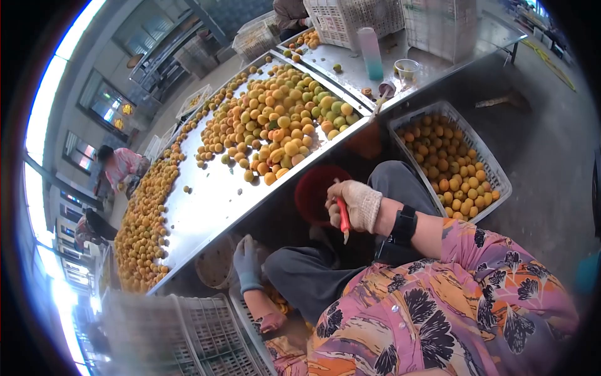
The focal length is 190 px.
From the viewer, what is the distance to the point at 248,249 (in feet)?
1.36

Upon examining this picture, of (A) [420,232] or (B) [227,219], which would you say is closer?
(A) [420,232]

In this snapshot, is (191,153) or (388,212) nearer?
(388,212)

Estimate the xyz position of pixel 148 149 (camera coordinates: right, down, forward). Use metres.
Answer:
(-2.504, -0.670, 2.049)

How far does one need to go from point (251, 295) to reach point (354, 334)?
0.23 meters

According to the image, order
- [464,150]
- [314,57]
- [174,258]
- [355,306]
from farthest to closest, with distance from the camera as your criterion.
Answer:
[314,57], [174,258], [464,150], [355,306]

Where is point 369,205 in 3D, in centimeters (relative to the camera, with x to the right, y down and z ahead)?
(8.9, 1.9, 30.0)

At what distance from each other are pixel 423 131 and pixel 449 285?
0.71 meters

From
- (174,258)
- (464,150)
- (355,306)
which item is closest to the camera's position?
(355,306)

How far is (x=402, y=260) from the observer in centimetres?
27.7

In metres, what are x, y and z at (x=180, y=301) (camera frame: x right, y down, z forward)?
(-0.470, 0.379, 0.479)

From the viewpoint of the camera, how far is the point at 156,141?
1890 millimetres

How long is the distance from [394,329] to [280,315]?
0.836 ft

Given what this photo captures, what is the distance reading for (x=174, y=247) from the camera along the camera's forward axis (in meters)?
0.77

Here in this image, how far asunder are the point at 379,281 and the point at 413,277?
62mm

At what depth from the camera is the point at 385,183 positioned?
44.1 cm

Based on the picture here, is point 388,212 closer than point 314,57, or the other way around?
point 388,212

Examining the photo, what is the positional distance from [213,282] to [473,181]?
119.7cm

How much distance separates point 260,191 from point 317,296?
0.40 m

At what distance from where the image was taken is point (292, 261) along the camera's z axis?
1.534 feet

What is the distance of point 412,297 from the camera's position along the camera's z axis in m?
0.20

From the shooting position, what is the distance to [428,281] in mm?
204

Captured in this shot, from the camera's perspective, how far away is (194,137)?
1.06m
